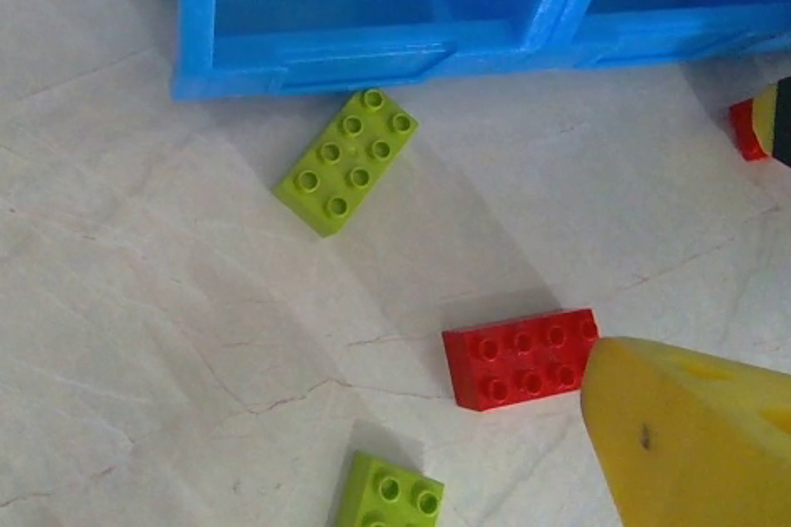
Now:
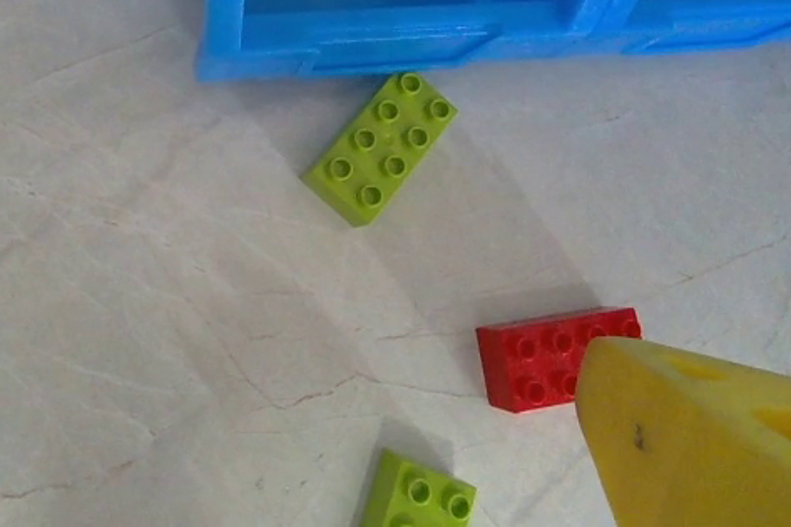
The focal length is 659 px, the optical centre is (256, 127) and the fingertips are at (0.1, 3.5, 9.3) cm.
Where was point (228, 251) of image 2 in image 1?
[202, 263]
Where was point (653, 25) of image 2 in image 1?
[600, 41]
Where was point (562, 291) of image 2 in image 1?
[524, 295]
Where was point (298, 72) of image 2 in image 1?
[268, 90]
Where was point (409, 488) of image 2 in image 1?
[380, 486]
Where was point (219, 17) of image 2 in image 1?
[192, 39]
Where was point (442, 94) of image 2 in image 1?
[404, 109]
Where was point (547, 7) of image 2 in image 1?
[501, 25]
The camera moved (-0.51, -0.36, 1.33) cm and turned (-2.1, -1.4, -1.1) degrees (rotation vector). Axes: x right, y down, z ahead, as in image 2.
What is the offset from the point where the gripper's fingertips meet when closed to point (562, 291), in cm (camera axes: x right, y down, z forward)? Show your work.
Match in image 1: (524, 295)
Lens distortion: small
Without the rotation = (524, 295) rotated by (2.1, 1.4, 1.1) degrees = (537, 276)
Disparity in x = 537 − 562 = -25 px
Pixels from centre = 537 − 256 = 281 px
Depth = (focal length × move right − pixels from centre × move ahead) ÷ disparity = (659 × (-0.51) − 281 × 1.33) ÷ (-25) = (-336.09 − 373.73) ÷ (-25) = -709.82 ÷ (-25) = 28.4 cm
Right of the camera = (x − centre x) × depth ÷ focal length = (562 − 256) × 28.4 ÷ 659 = 13.2 cm
Down from the camera = (y − centre y) × depth ÷ focal length = (291 − 127) × 28.4 ÷ 659 = 7.1 cm
From the fingertips = (right, down, depth) − fingertips = (13.2, 7.1, 28.4) − (0.1, 3.5, 9.3) = (13.1, 3.6, 19.1) cm
Between the fingers? no
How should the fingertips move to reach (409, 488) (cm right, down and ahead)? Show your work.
Match in image 1: (380, 486)
Lens distortion: small
Without the rotation = (380, 486) rotated by (2.1, 1.4, 1.1) degrees = (388, 459)
Disparity in y = 459 − 488 = -29 px
Pixels from centre = 459 − 127 = 332 px
Depth = (focal length × move down − pixels from centre × move ahead) ÷ disparity = (659 × (-0.36) − 332 × 1.33) ÷ (-29) = (-237.24 − 441.56) ÷ (-29) = -678.8 ÷ (-29) = 23.4 cm
Right of the camera ≈ 5.5 cm
Down from the camera ≈ 13.0 cm
From the fingertips = (right, down, depth) − fingertips = (5.5, 13.0, 23.4) − (0.1, 3.5, 9.3) = (5.4, 9.5, 14.1) cm
Between the fingers? no
